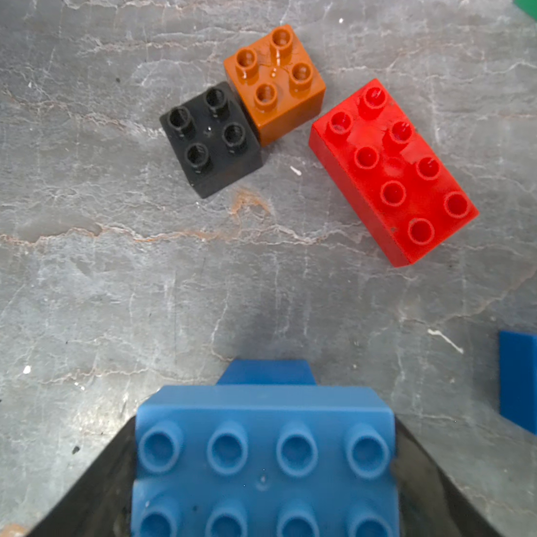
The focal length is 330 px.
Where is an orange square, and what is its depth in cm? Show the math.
Position in the image: (274, 75)
Opposite edges: (243, 103), (312, 63)
Size in pixels = √((312 − 243)² + (103 − 63)²) = 80 px
Real size ≈ 3.0 cm
Distance from the camera = focal length × real size / size in pixels = 330 × 3.0 / 80 = 12.4 cm
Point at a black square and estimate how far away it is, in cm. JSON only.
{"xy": [209, 132], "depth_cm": 13.1}
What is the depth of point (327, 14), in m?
0.155
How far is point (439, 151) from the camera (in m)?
0.144
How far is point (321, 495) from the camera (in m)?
0.075
